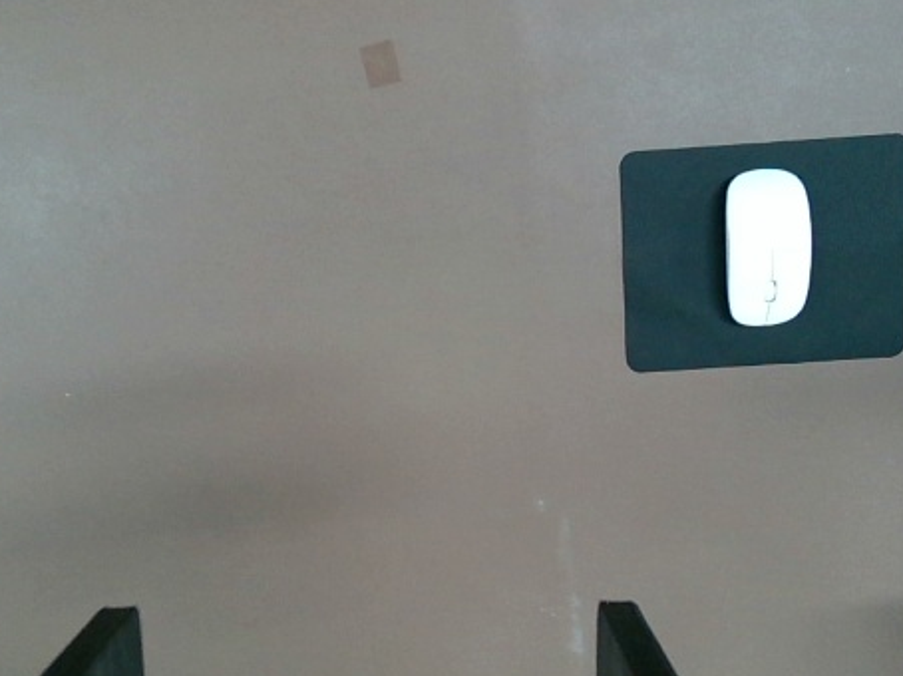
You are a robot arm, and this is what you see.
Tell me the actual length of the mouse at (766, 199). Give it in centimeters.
11.0 cm
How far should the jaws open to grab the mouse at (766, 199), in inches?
2.3 in
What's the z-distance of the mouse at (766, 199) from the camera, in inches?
21.3 in
